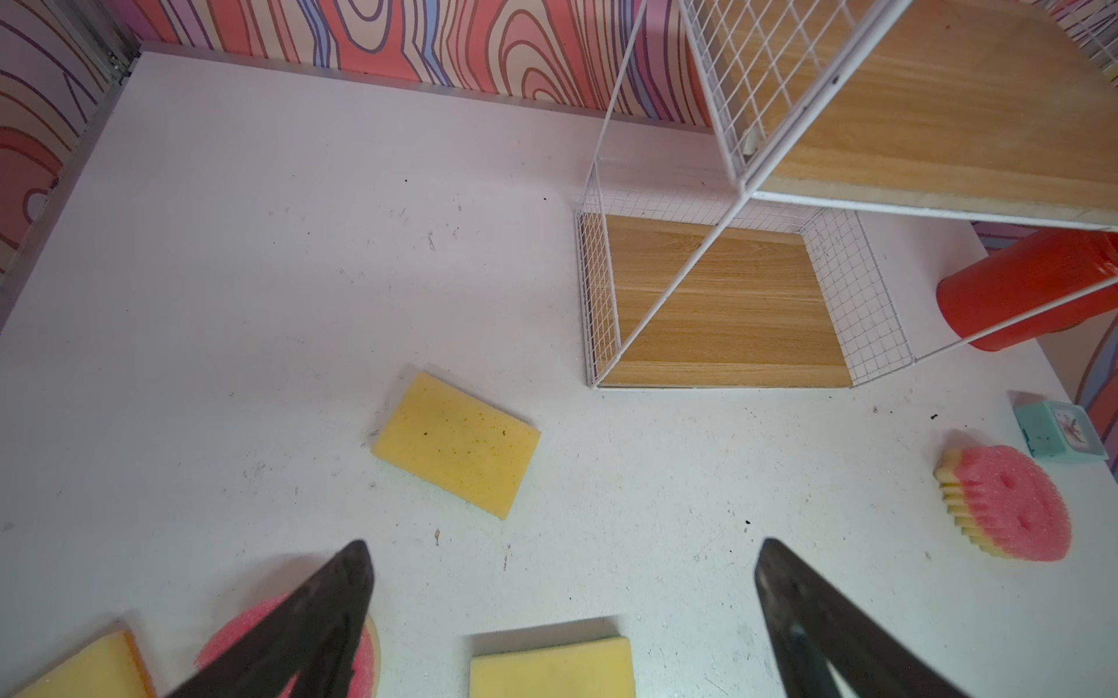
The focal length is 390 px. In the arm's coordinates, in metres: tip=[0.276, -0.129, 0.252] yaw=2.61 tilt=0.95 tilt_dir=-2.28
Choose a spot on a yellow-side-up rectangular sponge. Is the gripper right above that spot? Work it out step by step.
Yellow-side-up rectangular sponge: at (456, 442)
Where the gripper would land: (489, 554)
Offset right in the image ≈ -0.034 m
Offset up in the image ≈ 0.074 m
Image right, in the arm's axes = (cos(yaw), sin(yaw)) = (cos(2.61), sin(2.61)) = (-0.862, 0.507)
Image up, in the arm's axes = (-sin(yaw), cos(yaw)) = (-0.507, -0.862)
Move = offset right × image right + offset up × image up = -0.034 × (-0.862, 0.507) + 0.074 × (-0.507, -0.862) = (-0.008, -0.081) m
New position = tip + move = (0.276, -0.129) + (-0.008, -0.081) = (0.268, -0.210) m
Length of the move = √((-0.008)² + (-0.081)²) = 0.081 m
Lined up (within 0.02 m)? 0.081 ≥ 0.02, so no
